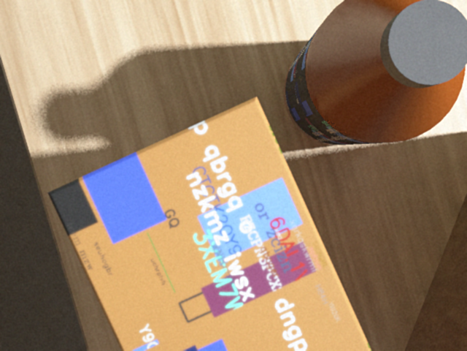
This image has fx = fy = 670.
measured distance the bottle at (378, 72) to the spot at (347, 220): 20 centimeters.
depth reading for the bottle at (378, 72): 26 centimeters.
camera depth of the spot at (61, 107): 44 centimeters.
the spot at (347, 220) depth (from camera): 44 centimeters.
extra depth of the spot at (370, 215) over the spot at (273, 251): 29 centimeters.
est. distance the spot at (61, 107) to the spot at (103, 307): 31 centimeters.
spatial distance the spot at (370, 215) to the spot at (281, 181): 30 centimeters.
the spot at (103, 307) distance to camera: 15 centimeters.
